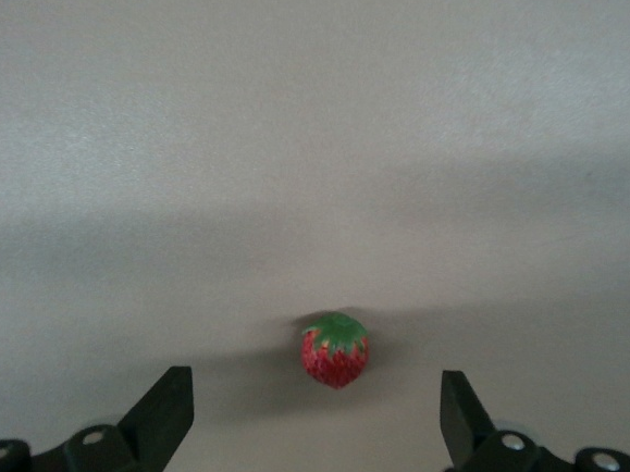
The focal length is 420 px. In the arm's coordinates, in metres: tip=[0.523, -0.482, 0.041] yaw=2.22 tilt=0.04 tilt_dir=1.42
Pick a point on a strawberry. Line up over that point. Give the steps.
Strawberry: at (334, 346)
Where the gripper would land: (319, 367)
Gap right in the picture ≈ 0.006 m
Gap up in the picture ≈ 0.010 m
Picture right, in the arm's axes = (cos(yaw), sin(yaw)) = (cos(2.22), sin(2.22)) = (-0.605, 0.797)
Picture up, in the arm's axes = (-sin(yaw), cos(yaw)) = (-0.797, -0.605)
Move = gap right × picture right + gap up × picture up = 0.006 × (-0.605, 0.797) + 0.010 × (-0.797, -0.605) = (-0.012, -0.001) m
Goal = tip + move = (0.523, -0.482) + (-0.012, -0.001) = (0.511, -0.483) m
Distance to move = √((-0.012)² + (-0.001)²) = 0.012 m
Lined up before the move (within 0.02 m)? 0.012 < 0.02, so yes
